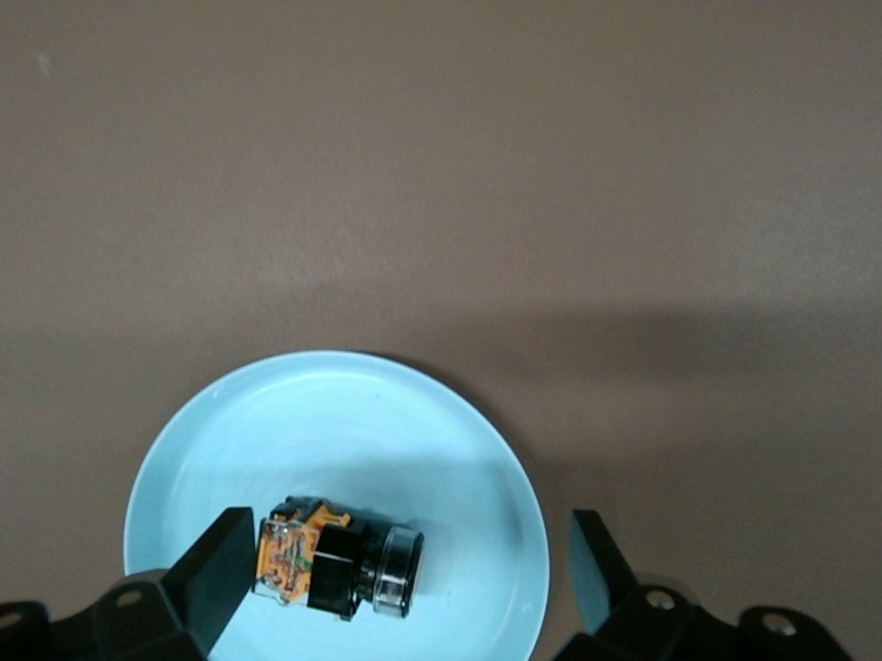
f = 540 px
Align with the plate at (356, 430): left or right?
left
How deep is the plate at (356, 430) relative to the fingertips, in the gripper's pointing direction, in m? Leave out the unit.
0.078
